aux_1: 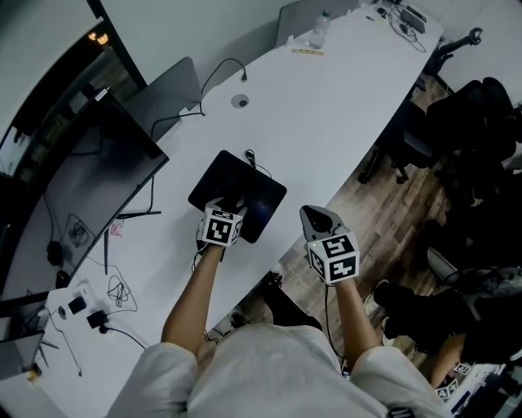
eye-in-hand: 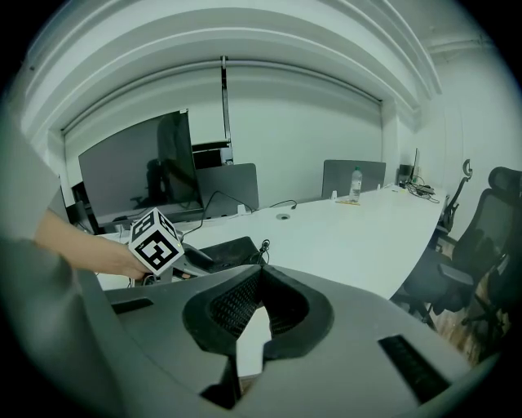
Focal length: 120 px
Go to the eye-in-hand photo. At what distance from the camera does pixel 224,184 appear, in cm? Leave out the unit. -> 56.1
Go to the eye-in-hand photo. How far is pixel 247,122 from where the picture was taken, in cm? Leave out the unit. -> 75.4
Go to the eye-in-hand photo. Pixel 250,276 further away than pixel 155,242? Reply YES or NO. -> NO
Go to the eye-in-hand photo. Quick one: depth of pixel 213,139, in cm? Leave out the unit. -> 74.2
